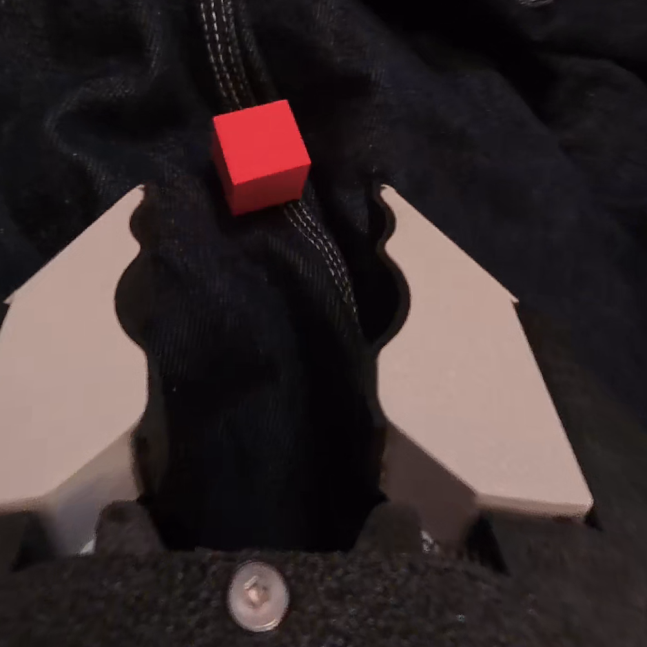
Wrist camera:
Input: How much is the distance from pixel column 641, row 376 to pixel column 616, row 329?
A: 3.2 cm
B: 1.7 cm
Output: B
Input: Which one is closer to the lens, pixel column 168, row 258 or pixel column 644, row 10, in this image?
A: pixel column 168, row 258
B: pixel column 644, row 10
Output: A
Input: Okay, how far behind pixel column 341, row 15 does pixel column 466, row 232 sit?
A: 2.6 cm
B: 1.4 cm
Output: A
Input: Next: pixel column 40, row 477 or pixel column 641, row 376, which is closer to the camera?
A: pixel column 641, row 376
B: pixel column 40, row 477
Output: B
Input: Checking: how far is pixel column 168, row 258 from pixel column 40, row 477?
A: 9.1 cm
B: 5.5 cm
Output: A
